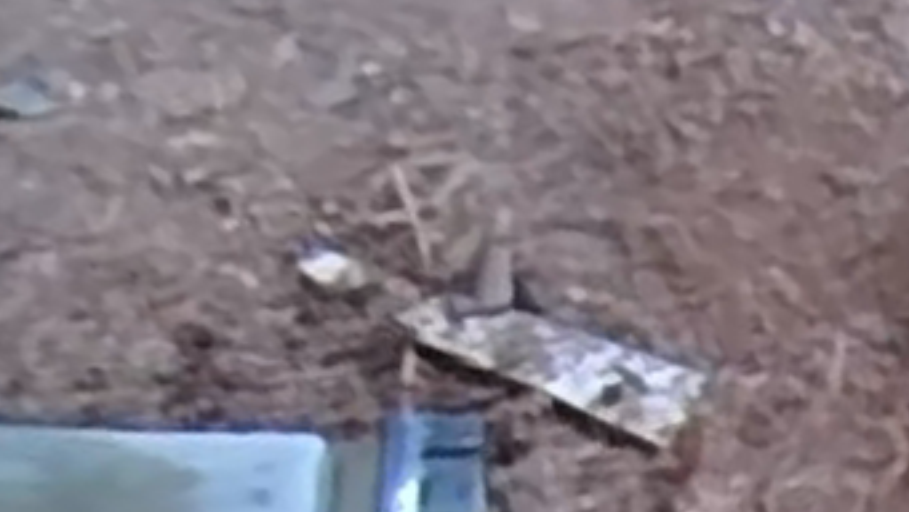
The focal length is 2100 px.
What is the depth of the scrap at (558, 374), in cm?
66.8
